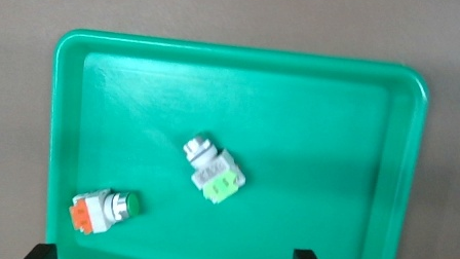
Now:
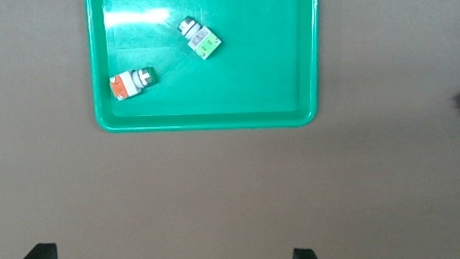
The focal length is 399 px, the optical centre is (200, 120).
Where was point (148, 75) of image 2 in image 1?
[125, 207]
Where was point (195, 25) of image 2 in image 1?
[210, 149]
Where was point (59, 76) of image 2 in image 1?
[9, 175]
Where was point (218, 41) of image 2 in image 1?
[239, 181]
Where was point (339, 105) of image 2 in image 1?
out of view
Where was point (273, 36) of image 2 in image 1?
[331, 184]
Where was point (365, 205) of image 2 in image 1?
out of view
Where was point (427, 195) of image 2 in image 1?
out of view
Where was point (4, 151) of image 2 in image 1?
out of view
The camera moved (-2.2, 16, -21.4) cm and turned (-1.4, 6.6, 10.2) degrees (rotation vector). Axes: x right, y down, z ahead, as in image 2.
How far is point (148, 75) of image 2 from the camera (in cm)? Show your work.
Same point in image 1: (125, 207)
Lens distortion: small
Without the rotation = (125, 207) rotated by (1.4, -6.6, -10.2) degrees = (93, 215)
Parallax in y = 215 − 75 = 140 px
Pixels from centre = 215 − 120 = 95 px
Depth = (focal length × move down − pixels from centre × move ahead) ÷ parallax = (399 × 16 − 95 × (-21.4)) ÷ 140 = (6384 − (-2033)) ÷ 140 = 8417 ÷ 140 = 60.1 cm
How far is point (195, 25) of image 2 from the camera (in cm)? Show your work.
Same point in image 1: (210, 149)
Lens distortion: small
Without the rotation = (210, 149) rotated by (1.4, -6.6, -10.2) degrees = (168, 141)
Parallax in y = 141 − 25 = 116 px
Pixels from centre = 141 − 120 = 21 px
Depth = (focal length × move down − pixels from centre × move ahead) ÷ parallax = (399 × 16 − 21 × (-21.4)) ÷ 116 = (6384 − (-449.4)) ÷ 116 = 6833.4 ÷ 116 = 58.9 cm
